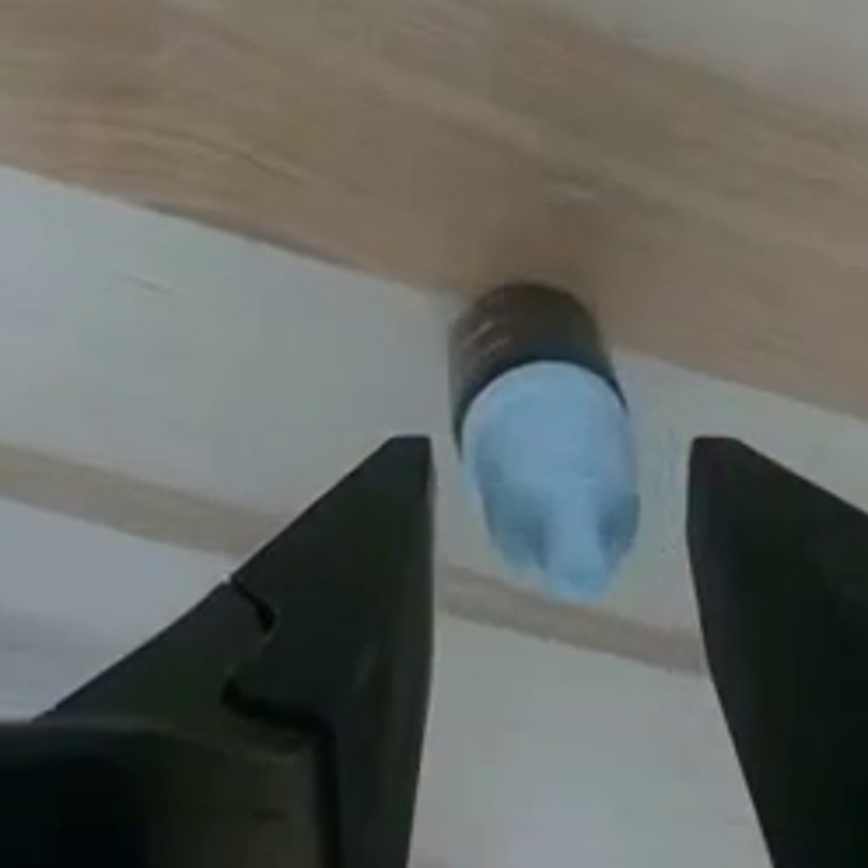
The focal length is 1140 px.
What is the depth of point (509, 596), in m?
0.159
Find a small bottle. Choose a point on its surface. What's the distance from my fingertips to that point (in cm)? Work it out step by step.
Where the fingertips would meet: at (561, 475), depth ≈ 10.9 cm
Small bottle: at (544, 432), depth ≈ 11.8 cm
Ahead = object depth - fingertip depth = 11.8 - 10.9 = 0.9 cm
Right of the fingertips ≈ -0.1 cm
Down from the fingertips ≈ -0.3 cm
Straight-line distance = sqrt(ahead^2 + right^2 + down^2) = sqrt(0.9^2 + (-0.1)^2 + (-0.3)^2) = 1.0 cm
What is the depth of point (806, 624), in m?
0.078
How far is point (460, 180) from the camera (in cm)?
13.6
